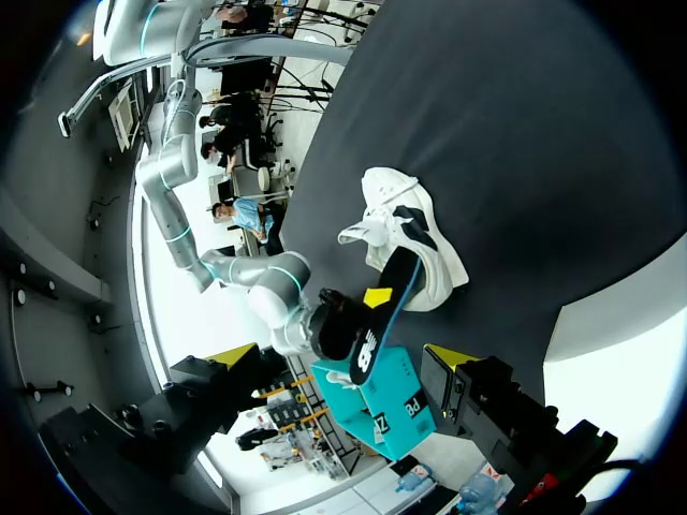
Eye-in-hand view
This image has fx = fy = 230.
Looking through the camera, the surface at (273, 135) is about 3185 millimeters away.
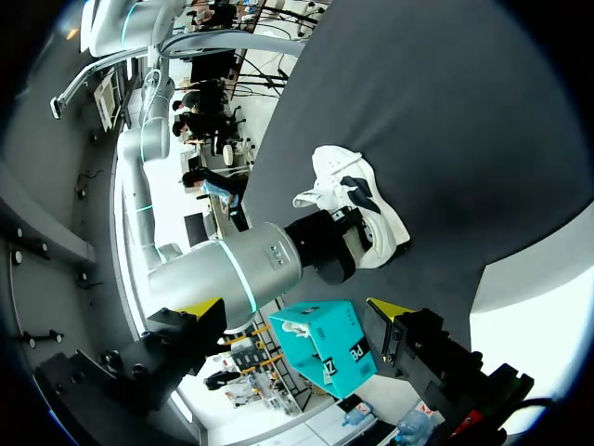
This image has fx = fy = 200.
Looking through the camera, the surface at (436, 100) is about 202 millimeters away.
